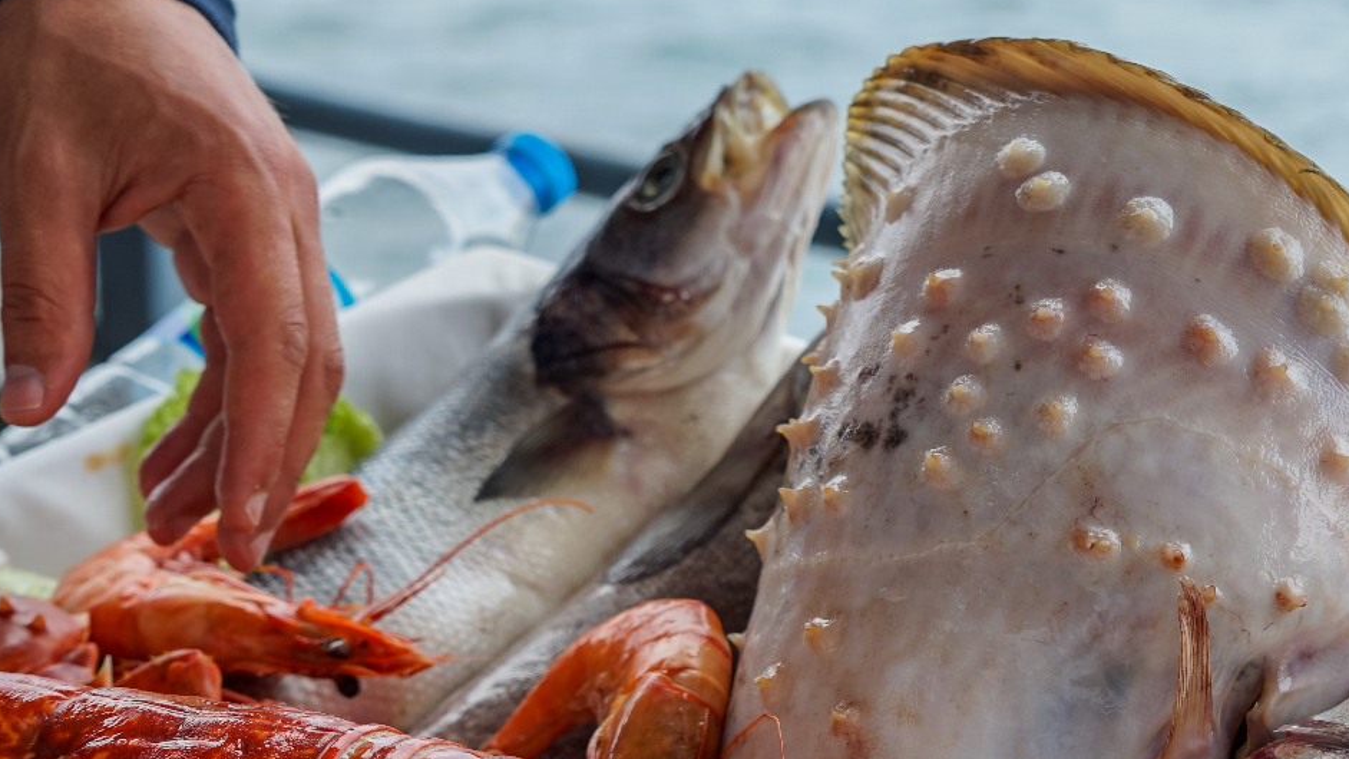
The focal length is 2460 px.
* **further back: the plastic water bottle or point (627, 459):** plastic water bottle
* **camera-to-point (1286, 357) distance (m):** 0.573
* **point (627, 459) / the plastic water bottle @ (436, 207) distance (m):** 0.236
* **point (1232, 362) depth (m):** 0.569
